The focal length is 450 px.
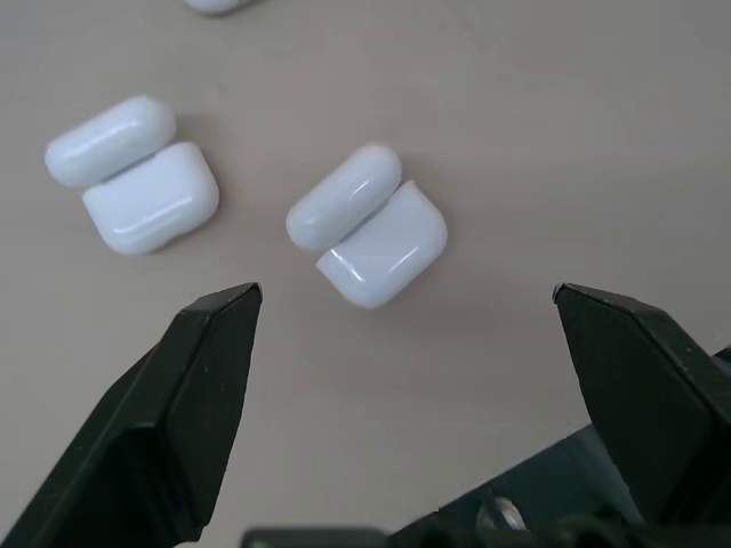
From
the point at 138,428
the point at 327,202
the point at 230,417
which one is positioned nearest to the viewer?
the point at 138,428

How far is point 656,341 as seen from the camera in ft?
0.227

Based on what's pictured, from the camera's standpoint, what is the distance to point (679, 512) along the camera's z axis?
64 mm

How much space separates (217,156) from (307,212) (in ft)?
0.189

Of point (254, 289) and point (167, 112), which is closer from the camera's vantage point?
point (254, 289)

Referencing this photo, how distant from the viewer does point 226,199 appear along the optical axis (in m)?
0.192

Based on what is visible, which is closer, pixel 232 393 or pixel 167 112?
pixel 232 393

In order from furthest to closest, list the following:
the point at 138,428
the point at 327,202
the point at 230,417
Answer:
the point at 327,202 > the point at 230,417 > the point at 138,428

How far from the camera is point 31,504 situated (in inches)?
2.12

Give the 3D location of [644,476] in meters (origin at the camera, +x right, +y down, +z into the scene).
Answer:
(0.044, 0.032, 0.070)

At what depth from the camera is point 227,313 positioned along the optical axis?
0.080 m

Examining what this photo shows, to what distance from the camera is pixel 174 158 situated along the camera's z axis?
6.94 inches

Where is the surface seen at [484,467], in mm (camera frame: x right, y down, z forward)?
(50, 82, 188)

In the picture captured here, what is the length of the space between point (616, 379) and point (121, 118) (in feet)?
0.599

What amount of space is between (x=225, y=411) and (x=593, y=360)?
69 millimetres

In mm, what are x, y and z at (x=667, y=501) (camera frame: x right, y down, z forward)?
(44, 34, 66)

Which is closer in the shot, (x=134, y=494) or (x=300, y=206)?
(x=134, y=494)

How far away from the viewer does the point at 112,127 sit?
0.559 feet

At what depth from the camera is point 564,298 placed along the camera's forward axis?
100mm

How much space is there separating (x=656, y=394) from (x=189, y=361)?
0.231 ft

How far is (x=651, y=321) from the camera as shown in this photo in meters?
0.073

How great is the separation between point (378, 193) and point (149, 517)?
5.19 inches

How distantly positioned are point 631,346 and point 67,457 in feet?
0.280
